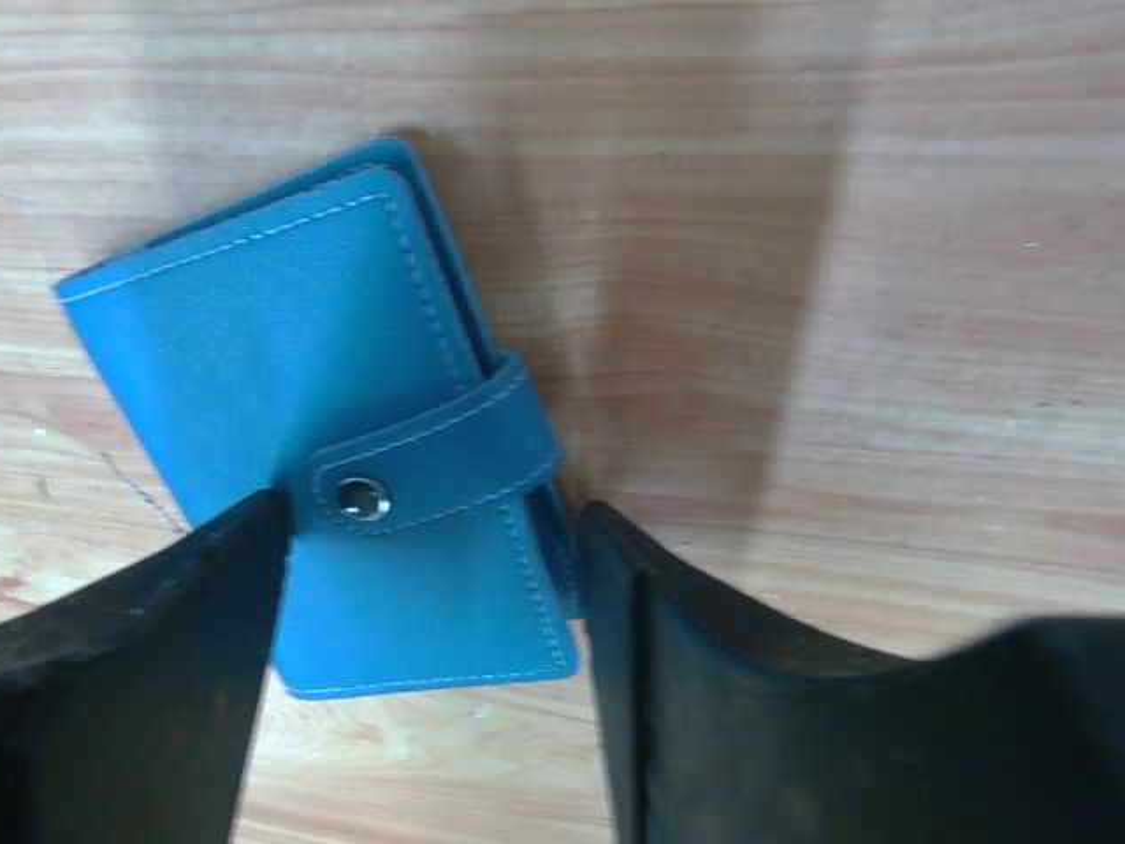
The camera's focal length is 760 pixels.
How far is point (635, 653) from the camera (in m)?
0.10
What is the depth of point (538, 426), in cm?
12.9
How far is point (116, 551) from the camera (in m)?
0.19
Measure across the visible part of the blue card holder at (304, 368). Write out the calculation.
Actual size ≈ 10.4 cm
Edge pixels: (227, 209), (475, 685)
Apparent size = √((475 - 227)² + (685 - 209)²) = 537 px
